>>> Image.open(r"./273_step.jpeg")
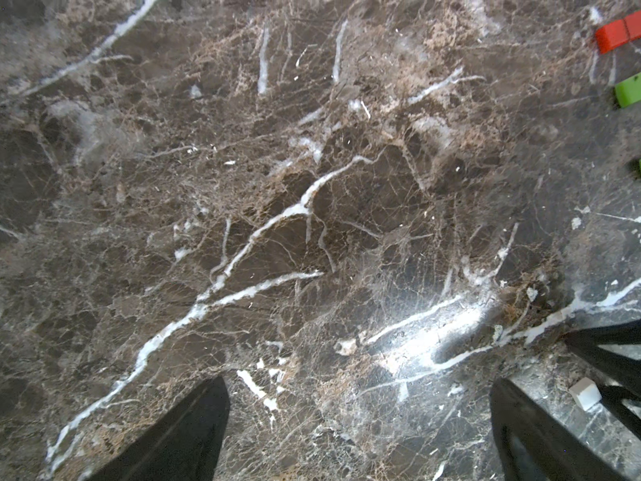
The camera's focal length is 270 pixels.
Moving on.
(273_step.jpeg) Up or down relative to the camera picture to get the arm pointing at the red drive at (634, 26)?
up
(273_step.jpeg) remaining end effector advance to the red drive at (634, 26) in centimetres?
roughly 18.5 cm
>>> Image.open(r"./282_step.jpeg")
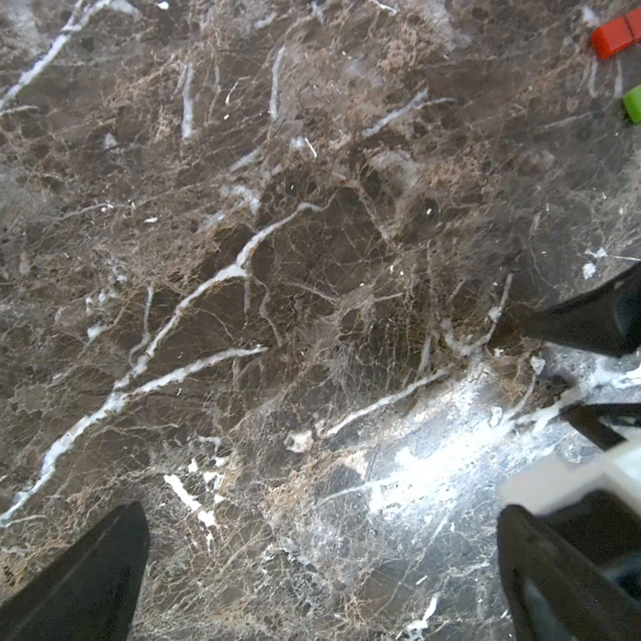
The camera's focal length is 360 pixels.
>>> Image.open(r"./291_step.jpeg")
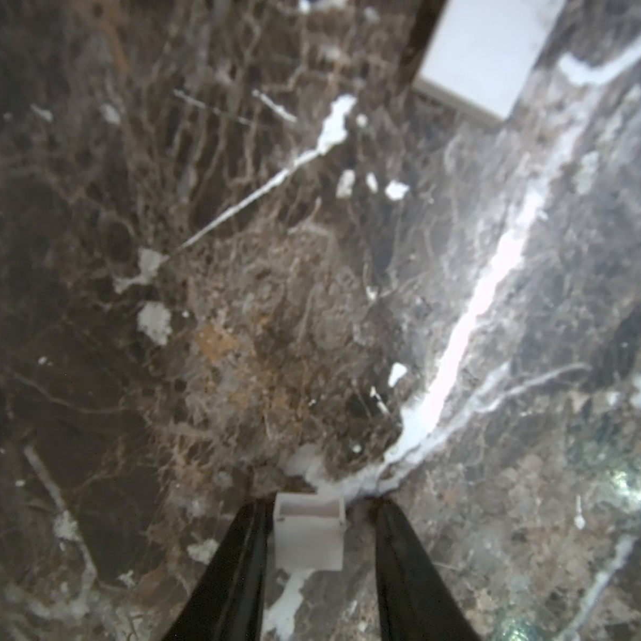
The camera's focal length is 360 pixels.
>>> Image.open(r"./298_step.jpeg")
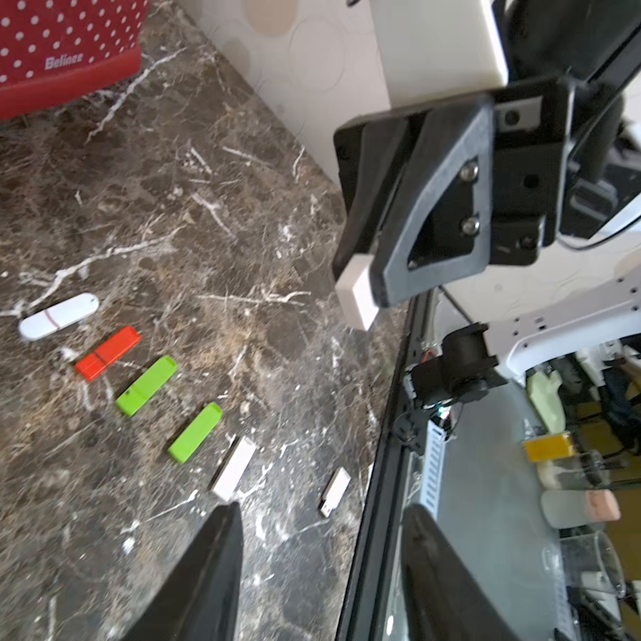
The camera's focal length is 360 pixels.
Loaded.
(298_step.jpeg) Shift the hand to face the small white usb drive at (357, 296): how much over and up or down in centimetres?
1.2 cm right, 4.4 cm up
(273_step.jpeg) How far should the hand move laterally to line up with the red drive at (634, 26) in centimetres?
20.8 cm right
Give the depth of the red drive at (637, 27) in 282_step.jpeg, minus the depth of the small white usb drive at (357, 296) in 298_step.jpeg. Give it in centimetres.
10.5 cm
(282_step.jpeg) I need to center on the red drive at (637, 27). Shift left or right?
right
